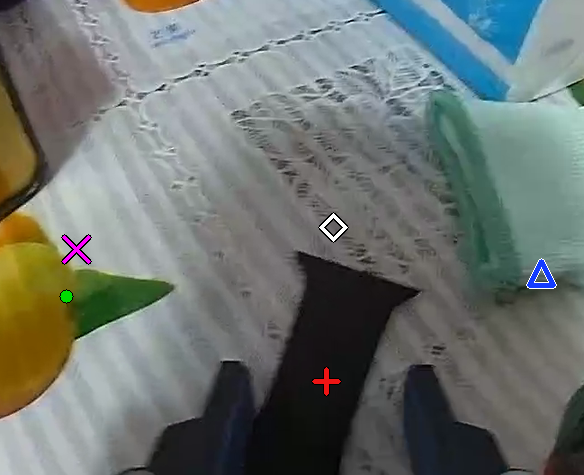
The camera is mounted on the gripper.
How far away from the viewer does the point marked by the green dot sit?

138 millimetres

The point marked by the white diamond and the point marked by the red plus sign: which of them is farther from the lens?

The point marked by the white diamond

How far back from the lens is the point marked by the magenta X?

146 millimetres

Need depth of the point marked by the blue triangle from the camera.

136 millimetres

